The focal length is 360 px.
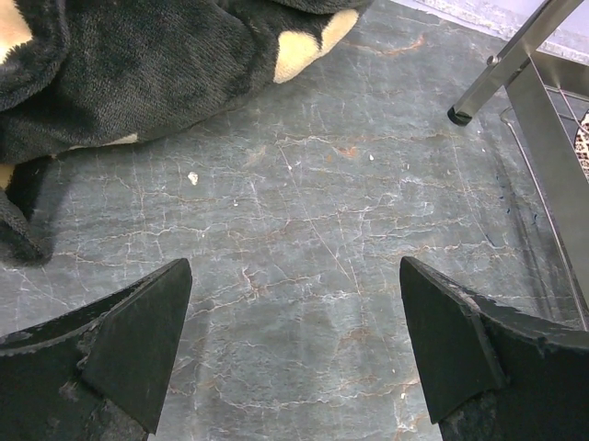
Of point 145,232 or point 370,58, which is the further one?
point 370,58

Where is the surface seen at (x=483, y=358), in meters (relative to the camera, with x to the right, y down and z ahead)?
(0.042, 0.032, 0.082)

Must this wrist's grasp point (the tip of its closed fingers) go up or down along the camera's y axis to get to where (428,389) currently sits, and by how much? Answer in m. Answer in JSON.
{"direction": "down", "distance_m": 0.037}

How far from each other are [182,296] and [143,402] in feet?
0.139

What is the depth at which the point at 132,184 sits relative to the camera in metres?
0.235

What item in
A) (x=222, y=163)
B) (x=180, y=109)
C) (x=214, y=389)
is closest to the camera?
(x=214, y=389)

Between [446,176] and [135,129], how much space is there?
244 mm

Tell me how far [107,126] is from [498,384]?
0.687 ft

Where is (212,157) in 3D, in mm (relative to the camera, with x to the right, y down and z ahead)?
(-64, -45, 260)

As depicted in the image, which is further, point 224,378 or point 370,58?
point 370,58

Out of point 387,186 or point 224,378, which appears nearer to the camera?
point 224,378

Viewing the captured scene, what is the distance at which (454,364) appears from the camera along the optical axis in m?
0.098

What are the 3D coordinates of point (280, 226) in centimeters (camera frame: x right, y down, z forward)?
(-1.3, 0.4, 24.5)

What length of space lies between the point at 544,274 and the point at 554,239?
0.042m

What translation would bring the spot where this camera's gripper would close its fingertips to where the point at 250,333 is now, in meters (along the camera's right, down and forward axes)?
(-0.026, 0.046, 0.057)

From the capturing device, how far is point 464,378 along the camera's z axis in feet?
0.300

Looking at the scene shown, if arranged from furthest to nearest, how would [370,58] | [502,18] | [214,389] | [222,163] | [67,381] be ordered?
[502,18], [370,58], [222,163], [214,389], [67,381]

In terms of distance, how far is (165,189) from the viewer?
0.781 feet

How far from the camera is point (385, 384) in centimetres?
20.9

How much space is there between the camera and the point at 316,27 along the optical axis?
0.242m

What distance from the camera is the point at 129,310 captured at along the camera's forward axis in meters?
0.094

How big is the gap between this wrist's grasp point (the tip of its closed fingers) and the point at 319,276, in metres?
0.088

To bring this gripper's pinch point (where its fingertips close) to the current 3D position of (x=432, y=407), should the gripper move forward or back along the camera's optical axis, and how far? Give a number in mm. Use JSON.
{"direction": "back", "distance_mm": 35}

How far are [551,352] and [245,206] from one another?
0.674 feet

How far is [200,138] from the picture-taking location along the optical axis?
0.266m

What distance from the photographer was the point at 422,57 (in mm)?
394

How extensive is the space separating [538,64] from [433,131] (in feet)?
0.322
